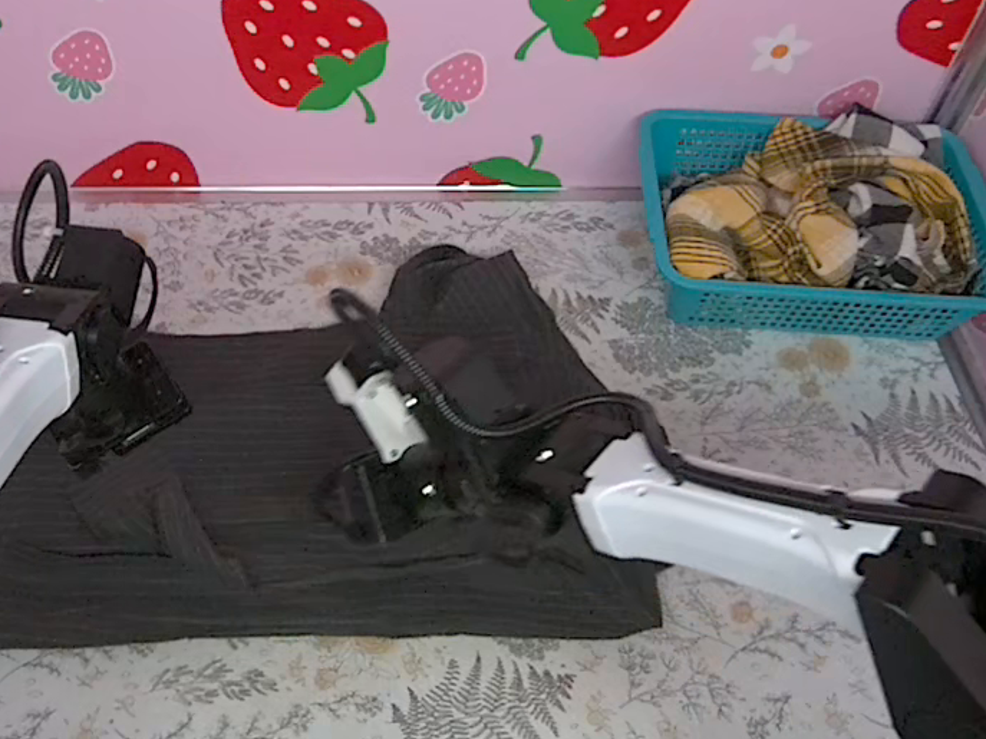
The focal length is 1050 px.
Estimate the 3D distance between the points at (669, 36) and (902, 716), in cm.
77.8
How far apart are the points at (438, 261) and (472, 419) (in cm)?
47.4
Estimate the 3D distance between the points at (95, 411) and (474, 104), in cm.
60.4
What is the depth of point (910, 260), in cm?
100.1
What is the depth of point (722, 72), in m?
1.15
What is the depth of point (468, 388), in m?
0.69
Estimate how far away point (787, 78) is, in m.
1.15
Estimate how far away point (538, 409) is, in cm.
70.0
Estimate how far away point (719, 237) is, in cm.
106.0
